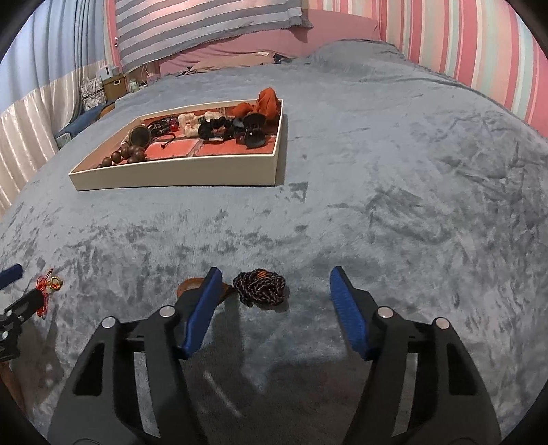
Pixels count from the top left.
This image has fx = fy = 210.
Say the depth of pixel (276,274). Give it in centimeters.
12.9 centimeters.
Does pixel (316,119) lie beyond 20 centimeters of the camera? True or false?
True.
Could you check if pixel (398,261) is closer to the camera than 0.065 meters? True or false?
False.
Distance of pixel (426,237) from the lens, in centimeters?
15.6 centimeters.
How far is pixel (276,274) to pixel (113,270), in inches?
5.5 inches.
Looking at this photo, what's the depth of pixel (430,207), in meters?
0.179 meters.
